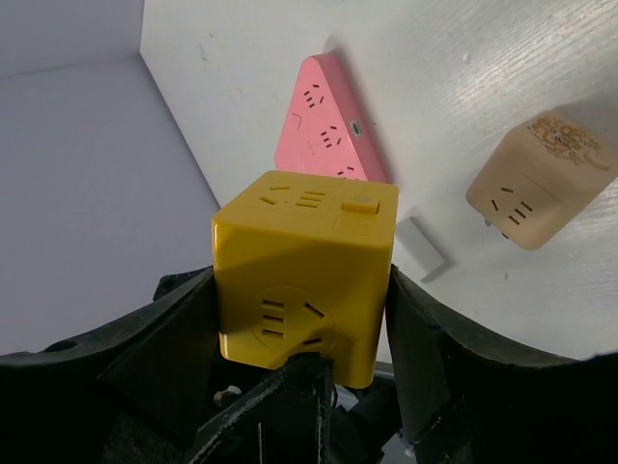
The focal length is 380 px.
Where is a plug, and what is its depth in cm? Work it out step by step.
Pixel: (304, 266)
Endpoints: (214, 265), (387, 287)
Span in the image = √((387 - 214)² + (287 - 265)²) = 174 px
Real span ≈ 5.7 cm
Depth = focal length × real span / span in the image = 380 × 5.7 / 174 = 12.4 cm
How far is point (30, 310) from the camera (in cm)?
61.6
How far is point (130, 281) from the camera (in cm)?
69.6
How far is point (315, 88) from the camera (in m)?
0.357
